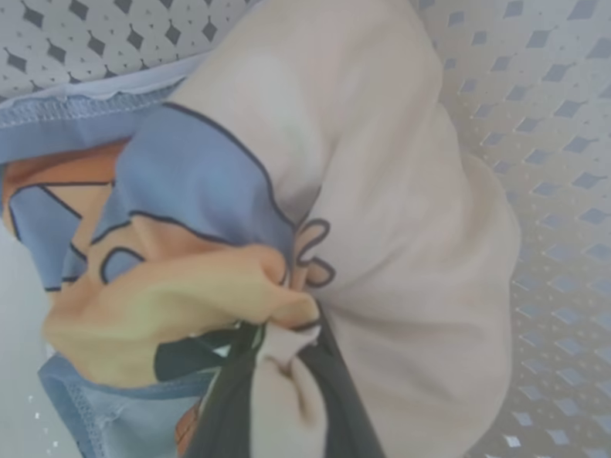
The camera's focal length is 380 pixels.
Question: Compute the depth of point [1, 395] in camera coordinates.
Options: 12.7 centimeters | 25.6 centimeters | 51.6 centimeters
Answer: 12.7 centimeters

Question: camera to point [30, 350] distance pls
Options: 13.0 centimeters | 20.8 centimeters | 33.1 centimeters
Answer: 13.0 centimeters

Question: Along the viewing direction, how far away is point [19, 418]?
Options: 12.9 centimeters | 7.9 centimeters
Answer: 12.9 centimeters

